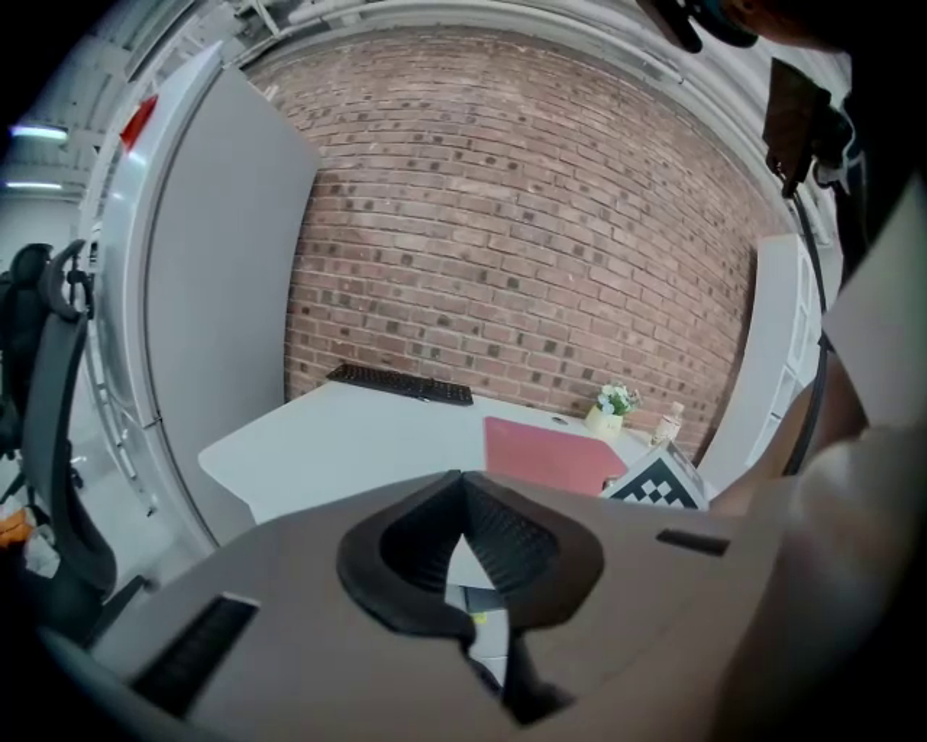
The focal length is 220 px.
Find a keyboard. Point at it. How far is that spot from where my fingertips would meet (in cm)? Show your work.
Where the fingertips would meet: at (475, 467), depth ≈ 11.0 cm
Keyboard: at (400, 384), depth ≈ 63.9 cm
Ahead = object depth - fingertip depth = 63.9 - 11.0 = 52.9 cm
Right of the fingertips ≈ -18.7 cm
Down from the fingertips ≈ -0.1 cm
Total distance = sqrt(ahead^2 + right^2 + down^2) = sqrt(52.9^2 + (-18.7)^2 + (-0.1)^2) = 56.1 cm
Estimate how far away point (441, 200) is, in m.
0.626
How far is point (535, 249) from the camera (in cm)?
65.8
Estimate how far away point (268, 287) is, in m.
0.545
